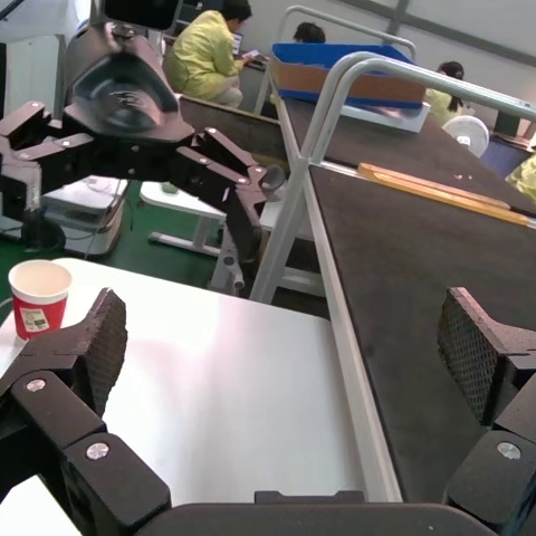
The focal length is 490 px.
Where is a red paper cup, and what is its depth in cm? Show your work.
Location: (39, 278)
Endpoints: (14, 302), (67, 294)
Size in the image = sqrt((67 - 14)^2 + (302 - 294)^2) = 54 px
True size ≈ 6.8 cm
Distance from the camera = focal length * true size / size in the image = 490 * 6.8 / 54 = 61.7 cm
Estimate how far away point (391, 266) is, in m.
0.659
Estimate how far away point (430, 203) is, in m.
0.914
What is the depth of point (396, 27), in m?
3.488
